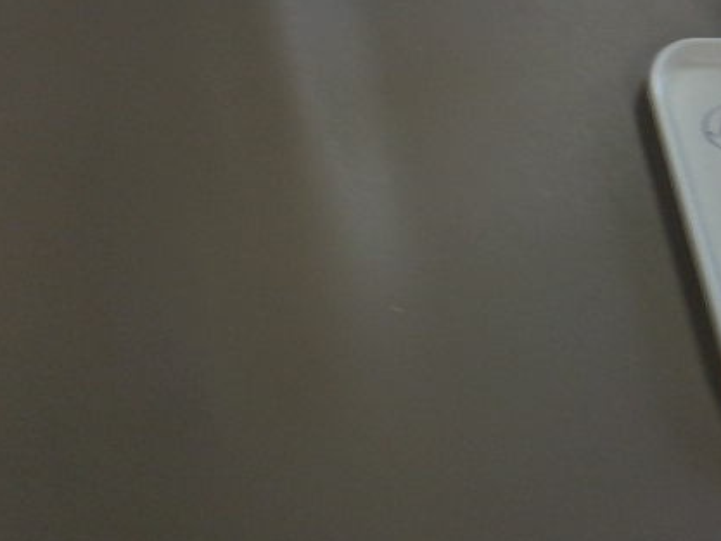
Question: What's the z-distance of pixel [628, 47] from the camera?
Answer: 437 mm.

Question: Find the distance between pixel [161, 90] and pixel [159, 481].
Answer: 195 mm.

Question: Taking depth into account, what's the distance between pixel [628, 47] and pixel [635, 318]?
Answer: 163 mm.

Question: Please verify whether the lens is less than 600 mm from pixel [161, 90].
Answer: Yep.

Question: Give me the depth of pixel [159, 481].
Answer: 348 mm.

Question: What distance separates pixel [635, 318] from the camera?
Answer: 376 mm.

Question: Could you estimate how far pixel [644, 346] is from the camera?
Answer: 370 mm.

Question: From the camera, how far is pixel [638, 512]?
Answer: 342 mm.

